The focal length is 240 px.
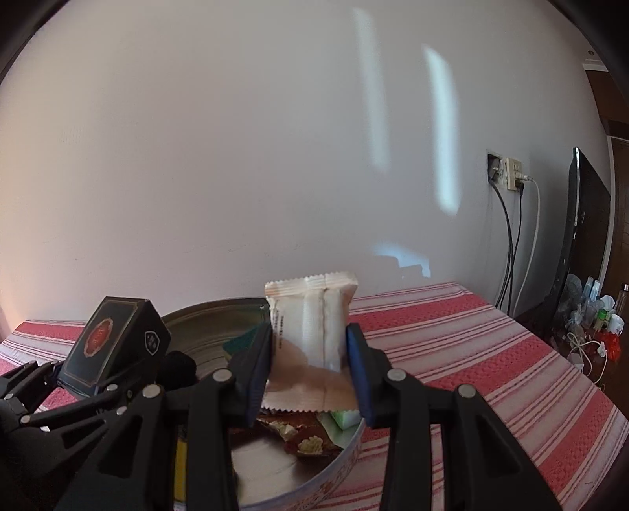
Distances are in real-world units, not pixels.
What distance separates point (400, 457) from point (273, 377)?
0.067 m

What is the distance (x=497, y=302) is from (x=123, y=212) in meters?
0.882

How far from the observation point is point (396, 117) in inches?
13.42

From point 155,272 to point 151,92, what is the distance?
0.313 m

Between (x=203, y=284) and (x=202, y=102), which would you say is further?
(x=203, y=284)

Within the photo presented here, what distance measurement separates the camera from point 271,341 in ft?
0.332

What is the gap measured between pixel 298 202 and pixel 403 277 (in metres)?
0.248

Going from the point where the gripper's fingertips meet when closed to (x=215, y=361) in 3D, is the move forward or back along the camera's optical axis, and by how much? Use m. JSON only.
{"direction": "forward", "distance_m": 0.137}

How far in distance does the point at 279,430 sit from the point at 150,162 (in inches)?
15.52

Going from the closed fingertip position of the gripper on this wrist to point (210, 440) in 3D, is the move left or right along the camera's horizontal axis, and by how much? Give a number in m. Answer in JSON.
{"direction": "left", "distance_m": 0.026}

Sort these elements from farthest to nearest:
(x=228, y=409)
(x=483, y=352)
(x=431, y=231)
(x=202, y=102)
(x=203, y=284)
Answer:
(x=431, y=231) → (x=203, y=284) → (x=202, y=102) → (x=483, y=352) → (x=228, y=409)

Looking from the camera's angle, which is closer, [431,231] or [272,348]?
[272,348]

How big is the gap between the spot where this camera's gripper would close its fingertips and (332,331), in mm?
31

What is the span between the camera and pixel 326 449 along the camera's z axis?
139 mm

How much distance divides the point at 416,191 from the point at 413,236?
0.284 feet

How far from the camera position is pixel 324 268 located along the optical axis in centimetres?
40.7

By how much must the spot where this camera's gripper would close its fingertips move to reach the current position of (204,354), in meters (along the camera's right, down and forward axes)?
(-0.133, 0.073, 0.144)

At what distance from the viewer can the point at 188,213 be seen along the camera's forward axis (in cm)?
33.4

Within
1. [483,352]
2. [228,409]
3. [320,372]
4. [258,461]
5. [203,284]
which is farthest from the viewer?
[203,284]

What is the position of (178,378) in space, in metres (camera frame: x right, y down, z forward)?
(-0.130, 0.111, 0.199)

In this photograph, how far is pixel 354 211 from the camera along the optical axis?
385 millimetres

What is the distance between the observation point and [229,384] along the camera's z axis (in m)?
0.069

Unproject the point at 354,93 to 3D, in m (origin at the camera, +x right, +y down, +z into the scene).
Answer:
(0.078, -0.291, 0.316)

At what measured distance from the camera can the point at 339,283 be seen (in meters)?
0.117

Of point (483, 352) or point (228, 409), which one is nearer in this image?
point (228, 409)

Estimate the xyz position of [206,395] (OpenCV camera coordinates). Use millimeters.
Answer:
(-31, 39, 62)

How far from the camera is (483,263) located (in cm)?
48.6
